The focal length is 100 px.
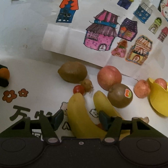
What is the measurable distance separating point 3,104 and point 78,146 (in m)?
0.162

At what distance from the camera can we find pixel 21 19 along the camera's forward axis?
0.537ft

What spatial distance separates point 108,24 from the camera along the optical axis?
0.200m

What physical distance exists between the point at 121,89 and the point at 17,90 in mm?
221

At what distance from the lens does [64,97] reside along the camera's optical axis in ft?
0.638

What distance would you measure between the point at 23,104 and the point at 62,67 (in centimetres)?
11.9

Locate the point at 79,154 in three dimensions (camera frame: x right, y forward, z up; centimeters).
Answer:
(-0.2, 4.2, -3.8)

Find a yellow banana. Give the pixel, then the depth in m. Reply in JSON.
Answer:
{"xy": [80, 116], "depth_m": 0.143}

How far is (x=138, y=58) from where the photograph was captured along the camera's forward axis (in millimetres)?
269

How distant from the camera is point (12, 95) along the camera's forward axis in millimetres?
147

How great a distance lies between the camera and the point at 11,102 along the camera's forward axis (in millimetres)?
138

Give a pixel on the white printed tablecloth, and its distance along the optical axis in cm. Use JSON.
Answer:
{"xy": [38, 82], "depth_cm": 19.6}

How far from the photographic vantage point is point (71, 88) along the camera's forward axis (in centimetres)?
21.9

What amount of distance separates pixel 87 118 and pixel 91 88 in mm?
90

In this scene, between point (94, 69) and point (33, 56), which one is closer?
point (33, 56)

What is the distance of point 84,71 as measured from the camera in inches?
8.56

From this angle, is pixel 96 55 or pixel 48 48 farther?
pixel 96 55

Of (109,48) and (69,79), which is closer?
(69,79)

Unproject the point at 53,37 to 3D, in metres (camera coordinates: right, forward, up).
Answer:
(-0.074, 0.208, 0.114)
